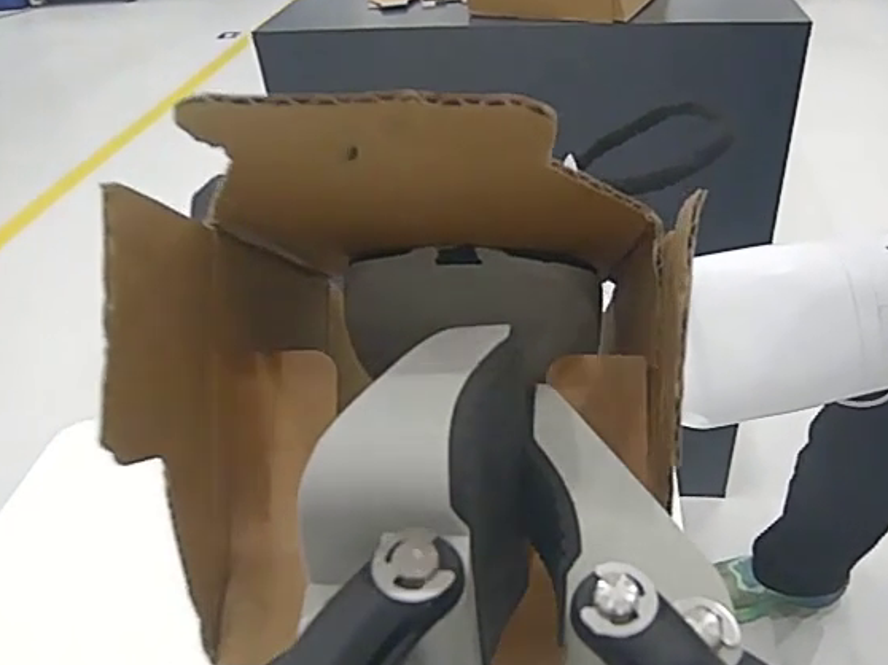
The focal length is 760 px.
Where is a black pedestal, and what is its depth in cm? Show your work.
Position in the image: (724, 37)
Edges: (263, 26), (792, 121)
Apparent size = √((792 − 263)² + (121 − 26)²) = 537 px
Physical size ≈ 71.6 cm
Distance from the camera = focal length × physical size ÷ apparent size = 760 × 71.6 ÷ 537 = 101.3 cm
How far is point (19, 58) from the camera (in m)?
4.023
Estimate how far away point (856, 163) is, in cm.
263.8
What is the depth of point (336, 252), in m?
0.159
